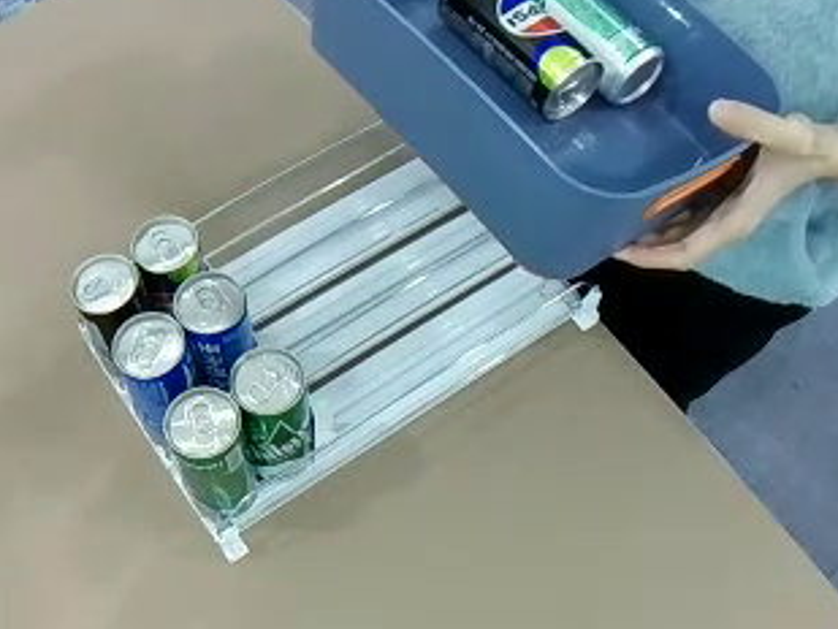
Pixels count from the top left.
1. teleop here, will the green can at (204, 443) fit between the pads at 8 centimetres open?
yes
2. Could you check which is nearer to the camera, the dark can at (500, 20) or the blue bin at (568, 191)?
blue bin
